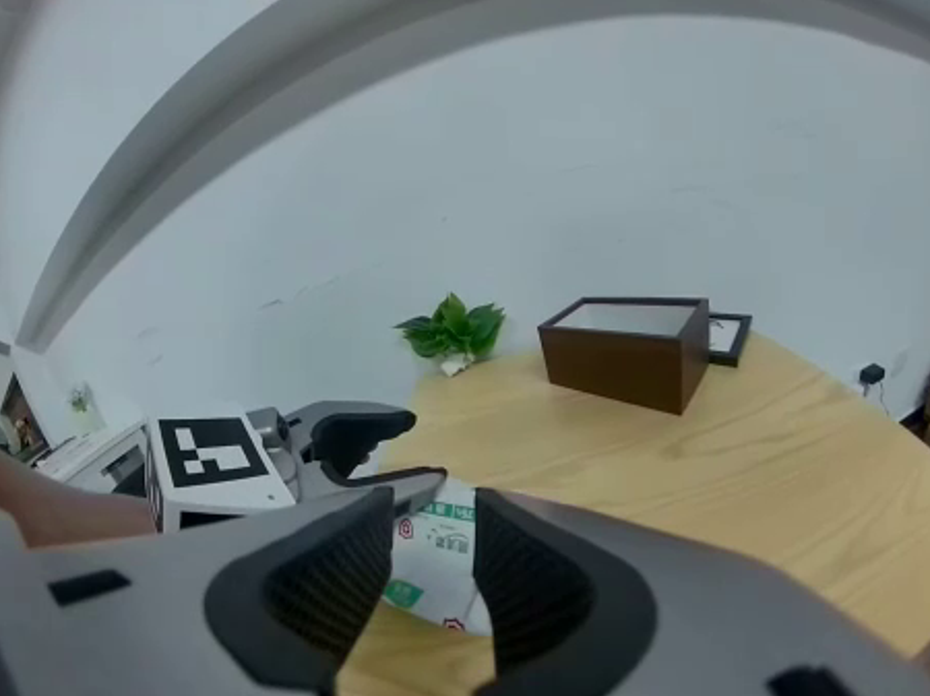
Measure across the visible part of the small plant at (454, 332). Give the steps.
Actual size ≈ 18.9 cm
Opposite edges: (418, 354), (498, 307)
Size in pixels = √((498 - 418)² + (354 - 307)²) = 93 px
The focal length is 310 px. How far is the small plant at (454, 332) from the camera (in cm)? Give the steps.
Distance = focal length · actual size / size in pixels = 310 · 18.9 / 93 = 63.0 cm
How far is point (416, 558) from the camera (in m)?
0.224
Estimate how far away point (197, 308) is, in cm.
77.4
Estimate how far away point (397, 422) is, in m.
0.272
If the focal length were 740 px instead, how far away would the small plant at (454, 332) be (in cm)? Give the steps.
Distance = focal length · actual size / size in pixels = 740 · 18.9 / 93 = 150.4 cm
